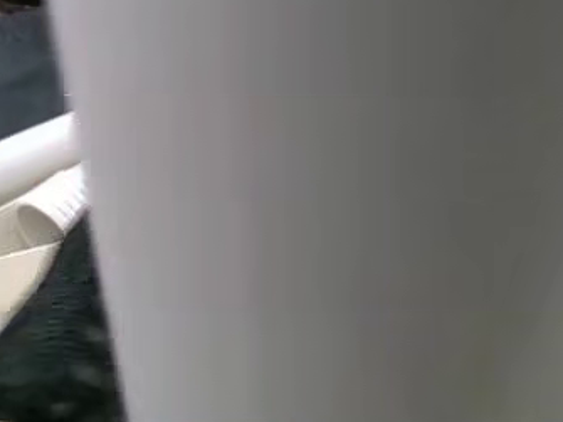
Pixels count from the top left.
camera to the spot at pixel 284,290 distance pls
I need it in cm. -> Around 5.7 cm.
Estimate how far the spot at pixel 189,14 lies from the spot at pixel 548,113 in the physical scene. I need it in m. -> Just about 0.027 m.
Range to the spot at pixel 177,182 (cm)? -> It's roughly 5.6 cm from the lens.
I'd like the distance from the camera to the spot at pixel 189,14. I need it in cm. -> I'd say 4.9 cm.
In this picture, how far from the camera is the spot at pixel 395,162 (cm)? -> 5.1 cm or so.
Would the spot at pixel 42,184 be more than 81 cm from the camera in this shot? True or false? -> false
